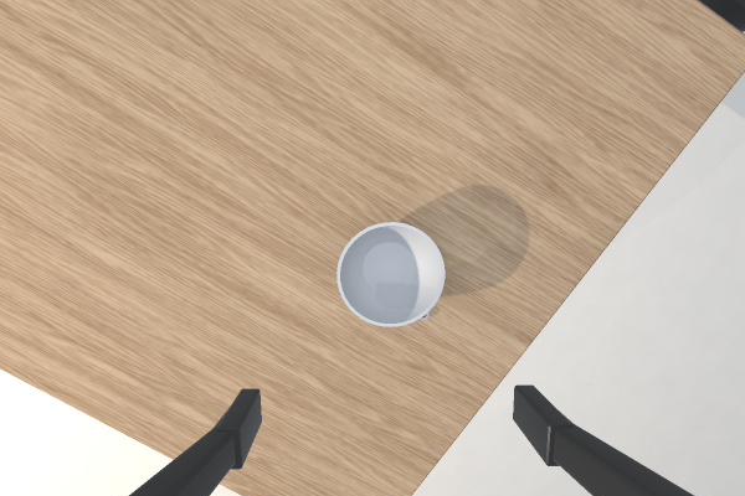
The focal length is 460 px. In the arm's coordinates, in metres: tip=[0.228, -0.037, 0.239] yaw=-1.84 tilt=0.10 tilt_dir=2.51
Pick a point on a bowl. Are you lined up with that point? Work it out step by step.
Bowl: at (390, 274)
Going straight down, the gripper lands at: (377, 259)
Gap right in the image ≈ 0.011 m
Gap up in the image ≈ -0.014 m
Image right, in the arm's axes = (cos(yaw), sin(yaw)) = (cos(-1.84), sin(-1.84)) = (-0.266, -0.964)
Image up, in the arm's axes = (-sin(yaw), cos(yaw)) = (0.964, -0.266)
Move = gap right · image right + gap up · image up = 0.011 · (-0.266, -0.964) + (-0.014) · (0.964, -0.266) = (-0.016, -0.007) m
Target = tip + move = (0.228, -0.037) + (-0.016, -0.007) = (0.212, -0.044) m
Length of the move = √((-0.016)² + (-0.007)²) = 0.017 m
Lined up (within 0.02 m)? 0.017 < 0.02, so yes
